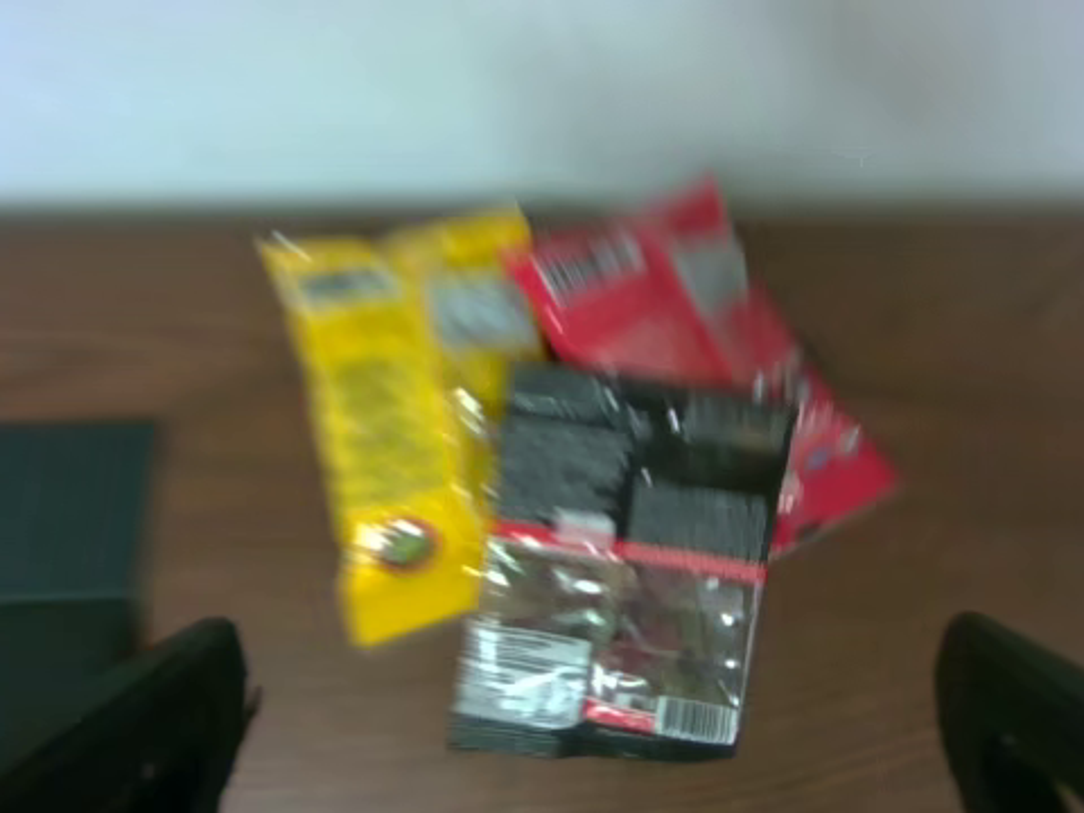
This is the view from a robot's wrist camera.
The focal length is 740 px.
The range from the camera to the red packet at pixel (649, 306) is 319 mm.
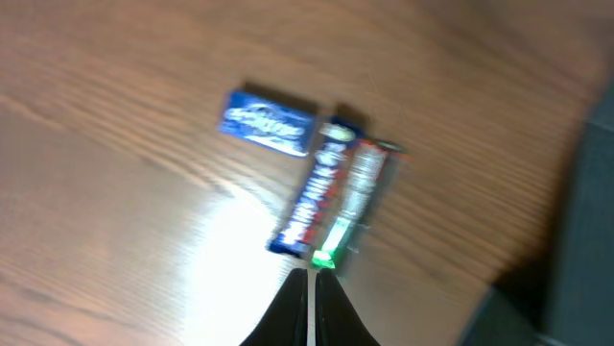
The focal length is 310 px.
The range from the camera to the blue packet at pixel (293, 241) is 288 mm.
